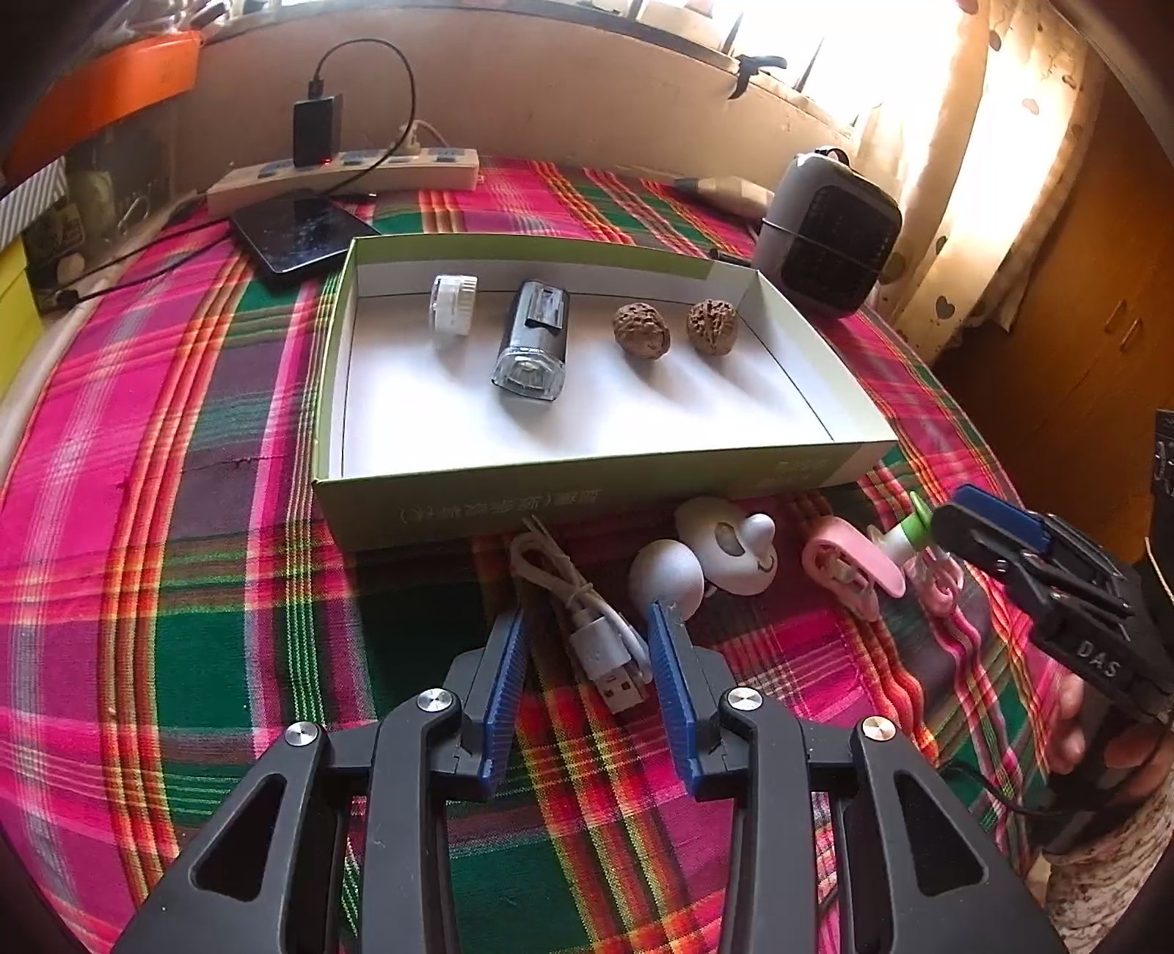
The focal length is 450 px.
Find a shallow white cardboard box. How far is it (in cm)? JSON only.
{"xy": [797, 322], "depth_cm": 23.3}
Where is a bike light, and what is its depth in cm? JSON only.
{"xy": [530, 340], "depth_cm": 16.8}
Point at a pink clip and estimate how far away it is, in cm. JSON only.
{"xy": [852, 573], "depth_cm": 15.6}
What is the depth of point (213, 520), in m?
0.115
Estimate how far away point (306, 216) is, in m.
0.223
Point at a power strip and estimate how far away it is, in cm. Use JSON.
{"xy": [345, 169], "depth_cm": 26.0}
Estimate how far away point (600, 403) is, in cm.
18.8
